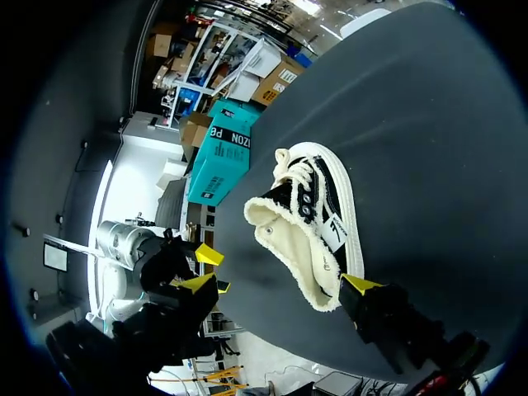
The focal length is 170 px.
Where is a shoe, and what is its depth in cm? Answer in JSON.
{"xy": [303, 220], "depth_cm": 16.9}
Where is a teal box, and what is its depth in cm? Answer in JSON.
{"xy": [239, 110], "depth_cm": 147.7}
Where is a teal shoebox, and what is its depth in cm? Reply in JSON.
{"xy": [223, 158], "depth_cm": 49.3}
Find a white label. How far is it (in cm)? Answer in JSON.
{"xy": [334, 234], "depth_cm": 18.9}
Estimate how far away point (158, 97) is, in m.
2.372
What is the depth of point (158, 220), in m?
2.455
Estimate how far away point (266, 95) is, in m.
1.349
